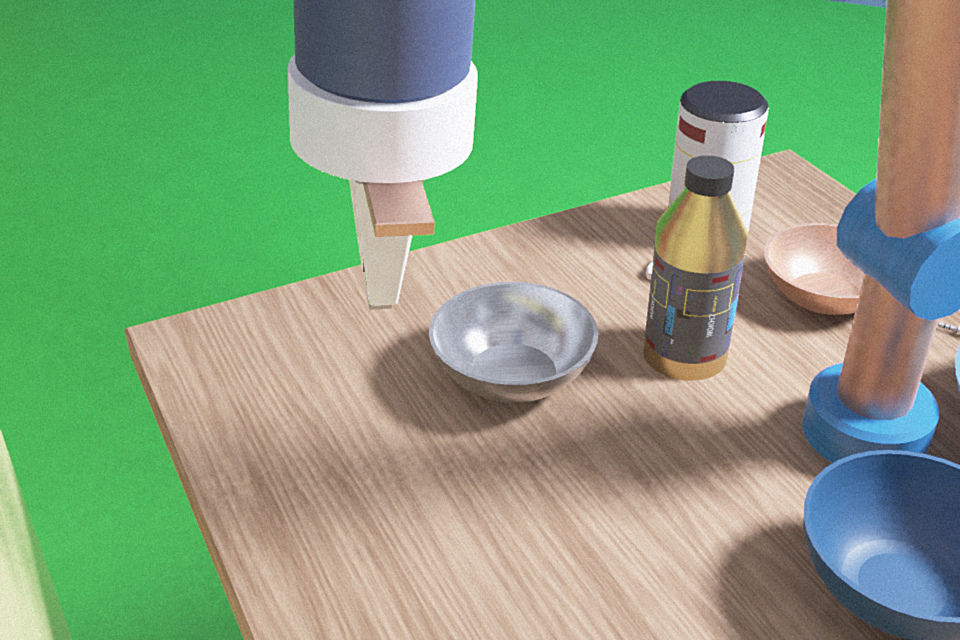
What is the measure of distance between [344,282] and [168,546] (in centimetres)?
110.1

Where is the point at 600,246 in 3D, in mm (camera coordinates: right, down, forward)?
(97, -59, 922)

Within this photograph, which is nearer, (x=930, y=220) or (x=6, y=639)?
(x=6, y=639)

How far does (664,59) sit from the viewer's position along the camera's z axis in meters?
3.318

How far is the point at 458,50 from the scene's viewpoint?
0.432 meters

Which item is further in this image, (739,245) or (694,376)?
(694,376)

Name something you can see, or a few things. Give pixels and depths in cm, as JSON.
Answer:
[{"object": "bowl", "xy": [813, 269], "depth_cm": 88.6}]

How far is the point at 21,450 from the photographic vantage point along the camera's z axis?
201.1cm

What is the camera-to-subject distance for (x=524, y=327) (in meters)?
0.816

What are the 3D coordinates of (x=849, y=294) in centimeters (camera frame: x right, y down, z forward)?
(27.9, -1.9, 86.1)

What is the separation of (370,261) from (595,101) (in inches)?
106.39

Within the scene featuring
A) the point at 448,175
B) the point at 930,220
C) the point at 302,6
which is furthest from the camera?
the point at 448,175

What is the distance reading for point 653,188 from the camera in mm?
995

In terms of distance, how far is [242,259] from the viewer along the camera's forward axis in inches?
98.06

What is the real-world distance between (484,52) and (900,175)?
2.855 m

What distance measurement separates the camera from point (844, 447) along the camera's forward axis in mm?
705

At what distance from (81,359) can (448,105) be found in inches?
76.38

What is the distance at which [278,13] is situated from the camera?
3.599 m
